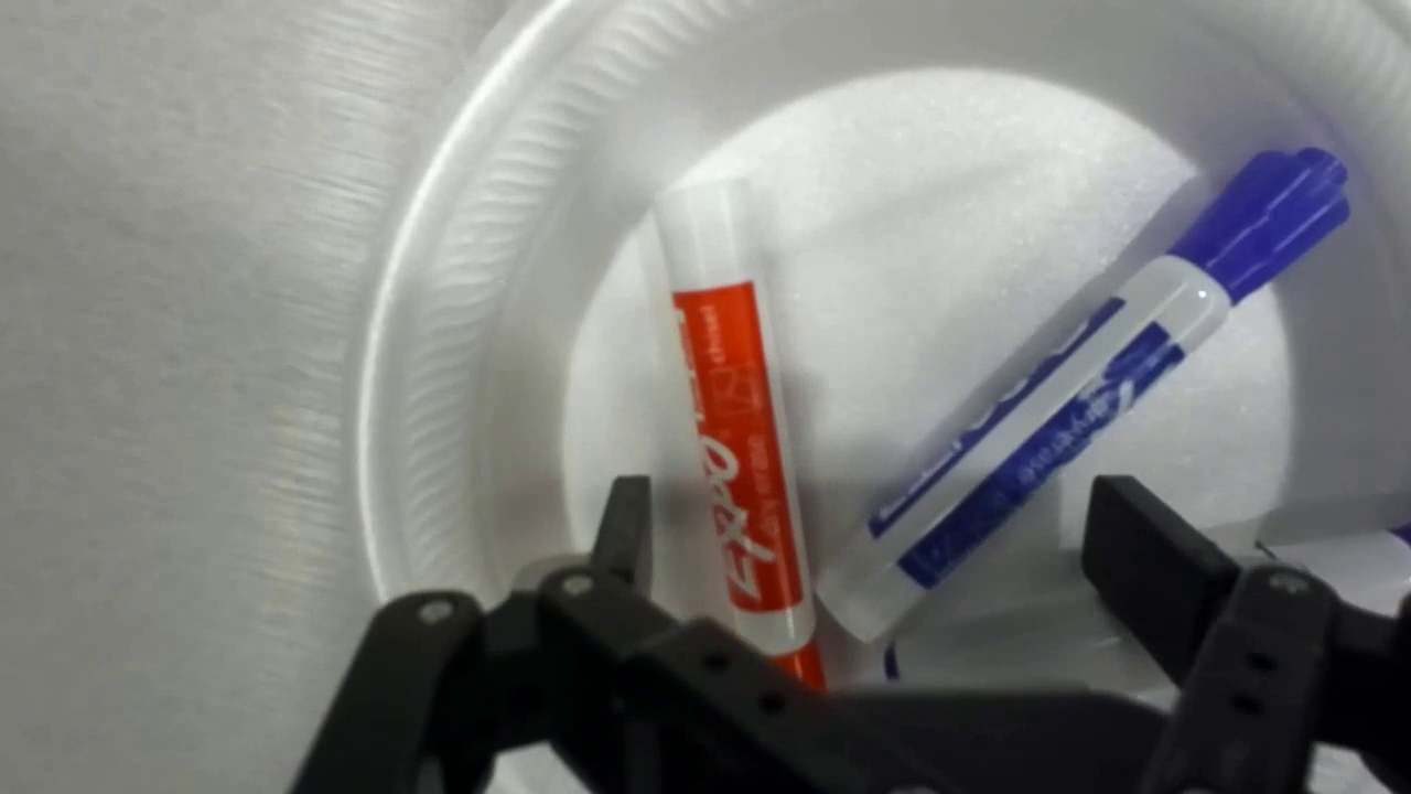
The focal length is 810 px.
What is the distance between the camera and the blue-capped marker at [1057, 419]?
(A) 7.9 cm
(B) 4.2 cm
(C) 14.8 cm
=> C
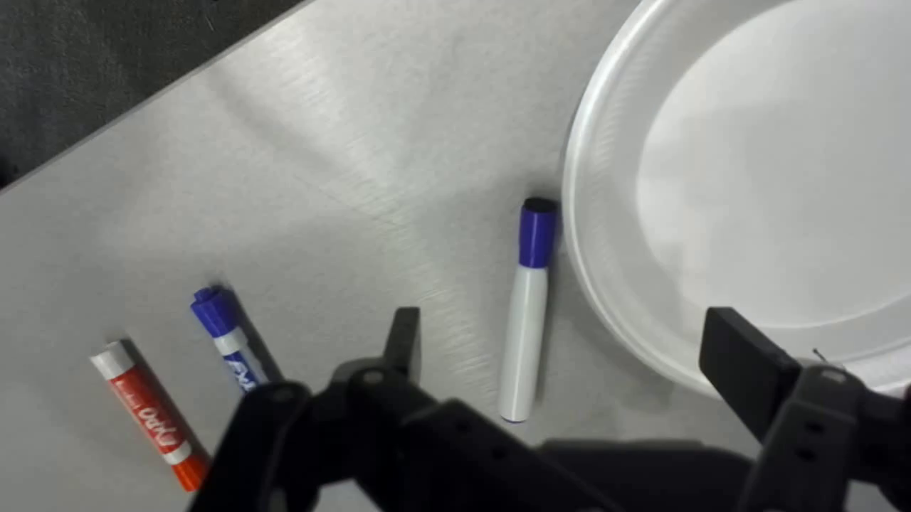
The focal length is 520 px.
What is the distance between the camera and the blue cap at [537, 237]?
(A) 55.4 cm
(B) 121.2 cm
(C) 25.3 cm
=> C
